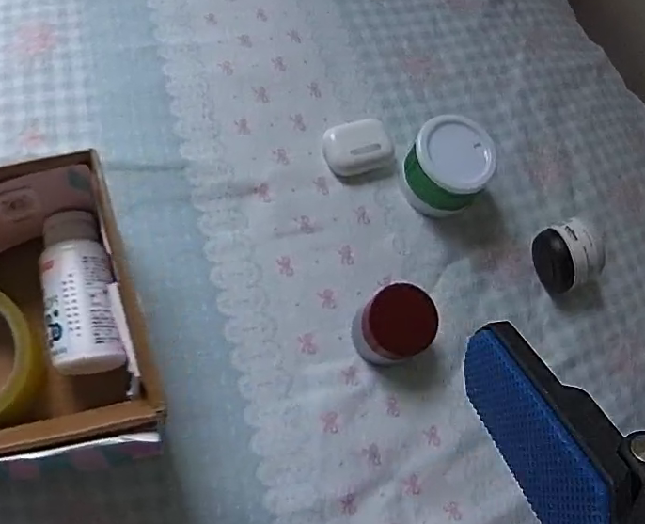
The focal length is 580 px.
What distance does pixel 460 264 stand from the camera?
46.6cm

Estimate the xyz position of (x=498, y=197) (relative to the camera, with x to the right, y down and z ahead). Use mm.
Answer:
(156, -52, 494)

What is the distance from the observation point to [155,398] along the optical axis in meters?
0.289

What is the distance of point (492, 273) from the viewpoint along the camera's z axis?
0.469 m

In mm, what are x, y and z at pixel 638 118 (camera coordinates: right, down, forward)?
(370, -145, 584)

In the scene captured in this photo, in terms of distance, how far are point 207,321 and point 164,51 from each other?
0.797 feet

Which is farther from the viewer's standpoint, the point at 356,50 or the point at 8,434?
the point at 356,50

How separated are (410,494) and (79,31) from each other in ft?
1.554

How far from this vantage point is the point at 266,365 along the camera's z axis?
407 millimetres

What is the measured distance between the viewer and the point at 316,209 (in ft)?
1.494

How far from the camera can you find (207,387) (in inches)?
15.42

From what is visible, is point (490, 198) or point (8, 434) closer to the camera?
point (8, 434)

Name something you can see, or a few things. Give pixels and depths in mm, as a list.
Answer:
- white lid [449,165]: 436 mm
- cardboard box [149,404]: 297 mm
- white earbud case [355,145]: 465 mm
- white bottle [81,308]: 339 mm
- red-lidded jar [399,323]: 398 mm
- black-lidded jar [567,254]: 435 mm

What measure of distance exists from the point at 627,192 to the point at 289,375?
1.242ft

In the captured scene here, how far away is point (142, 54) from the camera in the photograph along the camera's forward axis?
18.39 inches

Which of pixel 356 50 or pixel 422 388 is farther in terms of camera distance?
pixel 356 50

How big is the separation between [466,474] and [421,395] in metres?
0.071

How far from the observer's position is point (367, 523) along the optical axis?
0.377 meters
